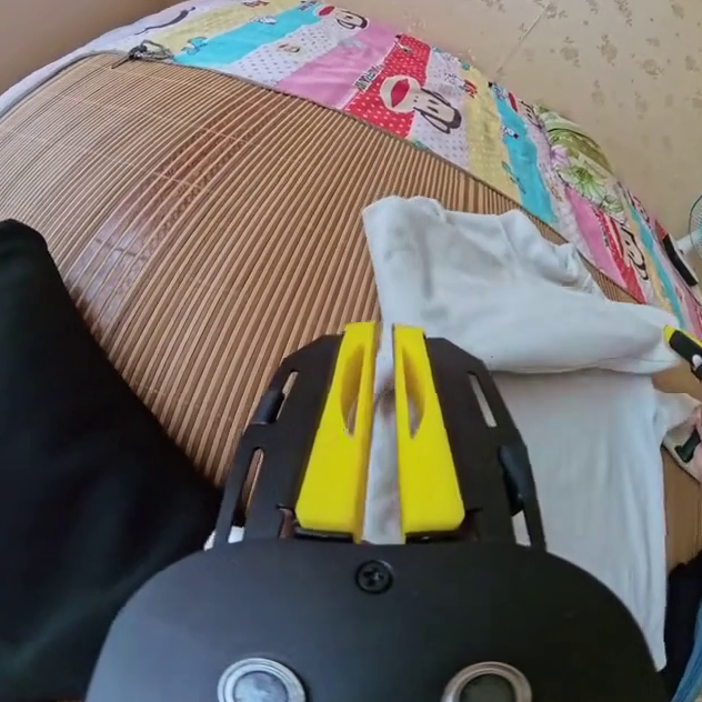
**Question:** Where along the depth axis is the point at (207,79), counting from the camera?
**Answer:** Roughly 0.321 m from the viewpoint.

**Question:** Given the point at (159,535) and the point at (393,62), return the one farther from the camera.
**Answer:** The farther one is the point at (393,62).

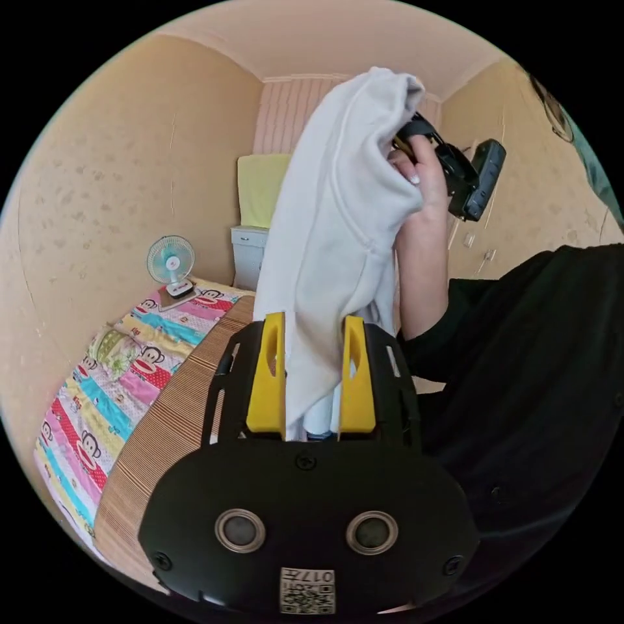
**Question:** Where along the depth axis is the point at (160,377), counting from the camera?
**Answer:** Roughly 0.636 m from the viewpoint.

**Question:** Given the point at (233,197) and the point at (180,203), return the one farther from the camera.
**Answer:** The farther one is the point at (233,197).

